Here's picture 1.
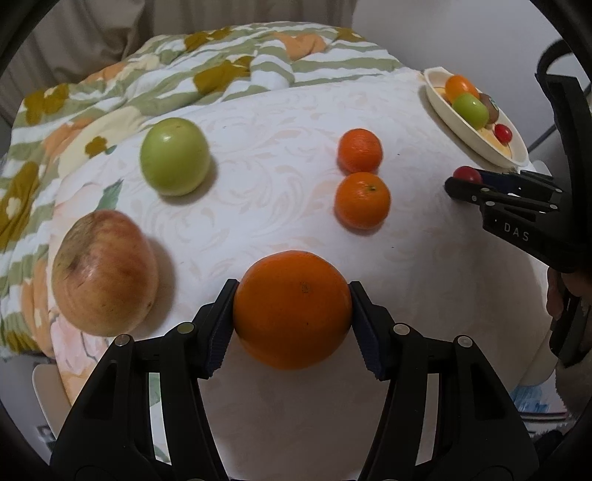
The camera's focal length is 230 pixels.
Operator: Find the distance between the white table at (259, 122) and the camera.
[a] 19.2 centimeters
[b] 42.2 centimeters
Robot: a
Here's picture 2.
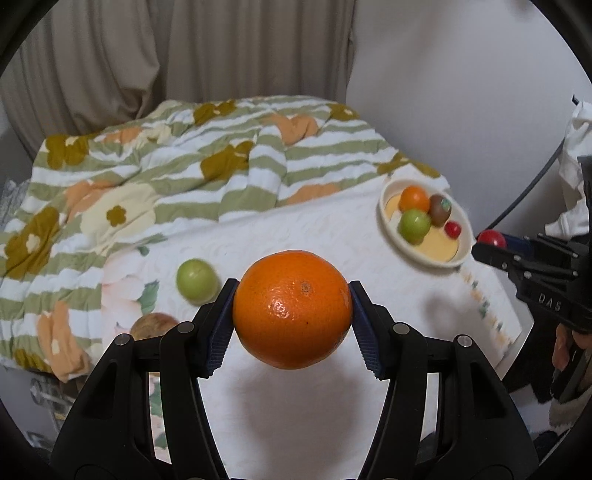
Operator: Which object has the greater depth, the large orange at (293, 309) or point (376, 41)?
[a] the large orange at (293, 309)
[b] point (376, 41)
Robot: b
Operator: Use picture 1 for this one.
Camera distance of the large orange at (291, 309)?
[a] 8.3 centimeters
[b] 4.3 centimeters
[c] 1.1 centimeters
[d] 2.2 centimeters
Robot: a
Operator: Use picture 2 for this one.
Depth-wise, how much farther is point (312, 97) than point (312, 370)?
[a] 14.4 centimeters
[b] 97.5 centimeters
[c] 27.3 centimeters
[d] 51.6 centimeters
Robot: b
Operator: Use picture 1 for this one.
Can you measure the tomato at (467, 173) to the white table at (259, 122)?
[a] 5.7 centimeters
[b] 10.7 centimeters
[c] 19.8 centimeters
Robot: c
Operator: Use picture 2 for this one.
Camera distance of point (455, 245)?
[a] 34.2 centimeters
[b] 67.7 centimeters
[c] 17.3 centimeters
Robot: a
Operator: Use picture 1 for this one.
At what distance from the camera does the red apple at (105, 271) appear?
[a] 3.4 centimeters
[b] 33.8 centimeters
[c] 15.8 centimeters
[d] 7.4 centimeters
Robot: d
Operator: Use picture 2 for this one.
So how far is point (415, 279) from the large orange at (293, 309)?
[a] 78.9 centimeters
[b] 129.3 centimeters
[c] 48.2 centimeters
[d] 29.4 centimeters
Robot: d
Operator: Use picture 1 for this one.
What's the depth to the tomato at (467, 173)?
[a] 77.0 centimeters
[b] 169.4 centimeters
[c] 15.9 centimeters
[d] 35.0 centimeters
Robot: c
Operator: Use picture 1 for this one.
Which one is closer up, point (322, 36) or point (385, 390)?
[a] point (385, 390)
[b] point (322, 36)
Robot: a
